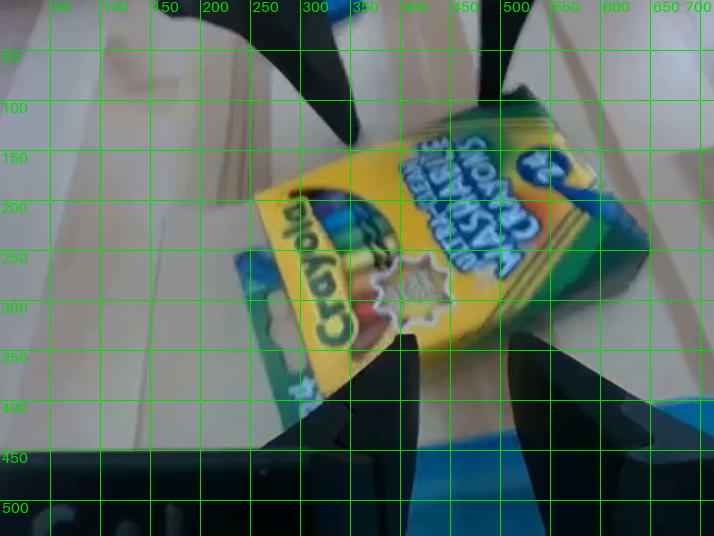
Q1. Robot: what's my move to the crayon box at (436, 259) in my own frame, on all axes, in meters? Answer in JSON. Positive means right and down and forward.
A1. {"right_m": -0.005, "down_m": -0.011, "forward_m": 0.035}

